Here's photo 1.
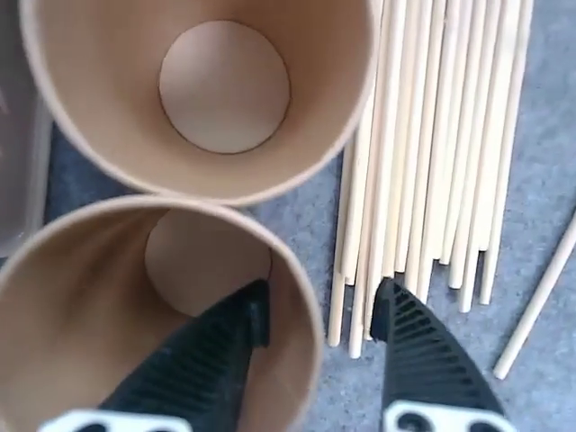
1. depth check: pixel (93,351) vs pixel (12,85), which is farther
Pixel (12,85)
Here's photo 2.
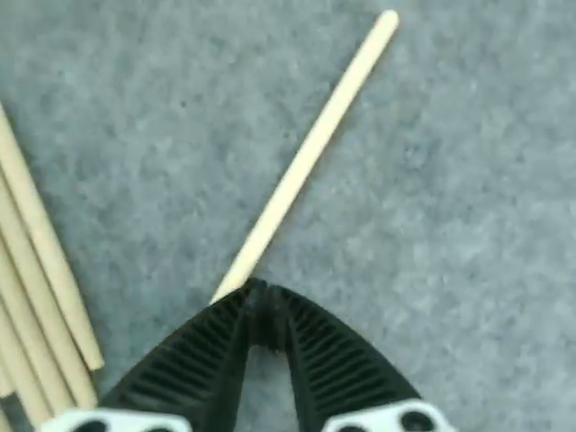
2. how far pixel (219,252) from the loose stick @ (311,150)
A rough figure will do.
5 cm
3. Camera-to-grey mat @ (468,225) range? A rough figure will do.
14 cm
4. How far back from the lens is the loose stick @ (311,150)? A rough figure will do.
14 cm
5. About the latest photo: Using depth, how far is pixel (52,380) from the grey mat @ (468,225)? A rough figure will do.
16 cm
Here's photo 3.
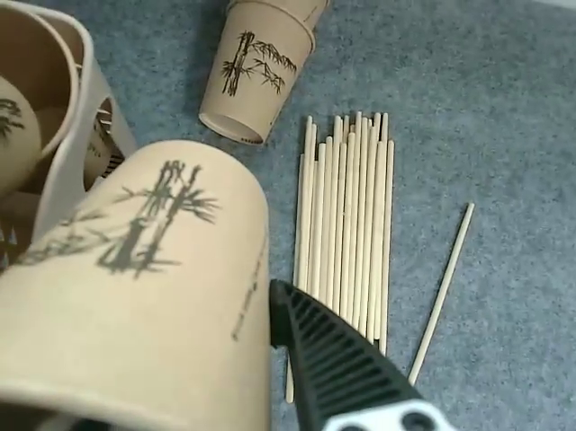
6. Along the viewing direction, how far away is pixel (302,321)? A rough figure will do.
11 cm
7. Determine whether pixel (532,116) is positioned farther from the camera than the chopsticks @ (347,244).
Yes
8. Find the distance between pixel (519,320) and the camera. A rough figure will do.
34 cm
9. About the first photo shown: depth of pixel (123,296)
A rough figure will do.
16 cm
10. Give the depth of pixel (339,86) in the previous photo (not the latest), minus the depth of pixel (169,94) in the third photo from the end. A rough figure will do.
-4 cm
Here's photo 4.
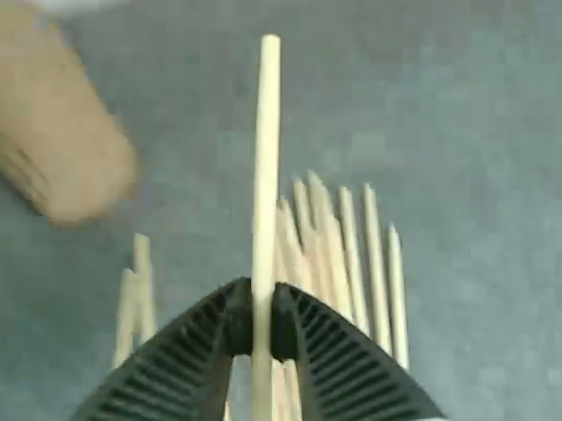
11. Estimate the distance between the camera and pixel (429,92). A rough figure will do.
29 cm
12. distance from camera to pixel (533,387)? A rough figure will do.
24 cm
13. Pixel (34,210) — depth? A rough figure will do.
28 cm
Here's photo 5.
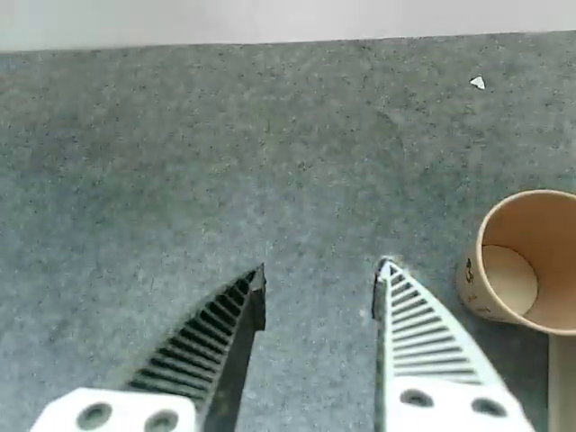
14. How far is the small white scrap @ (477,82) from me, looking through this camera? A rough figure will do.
33 cm
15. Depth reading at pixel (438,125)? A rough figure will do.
32 cm
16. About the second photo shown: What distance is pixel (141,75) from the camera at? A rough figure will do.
14 cm
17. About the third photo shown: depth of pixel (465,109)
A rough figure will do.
38 cm
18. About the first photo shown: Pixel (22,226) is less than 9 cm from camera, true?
No
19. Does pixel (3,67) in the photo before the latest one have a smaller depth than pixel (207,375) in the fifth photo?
No
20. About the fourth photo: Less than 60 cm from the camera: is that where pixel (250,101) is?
Yes
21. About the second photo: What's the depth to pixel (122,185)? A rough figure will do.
14 cm
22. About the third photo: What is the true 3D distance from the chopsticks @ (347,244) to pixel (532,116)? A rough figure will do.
22 cm
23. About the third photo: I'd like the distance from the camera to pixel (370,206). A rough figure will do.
34 cm
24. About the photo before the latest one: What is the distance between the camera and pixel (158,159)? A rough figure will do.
28 cm
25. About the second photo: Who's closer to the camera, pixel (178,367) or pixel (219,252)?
Pixel (178,367)
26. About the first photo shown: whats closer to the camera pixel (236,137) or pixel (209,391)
Pixel (209,391)
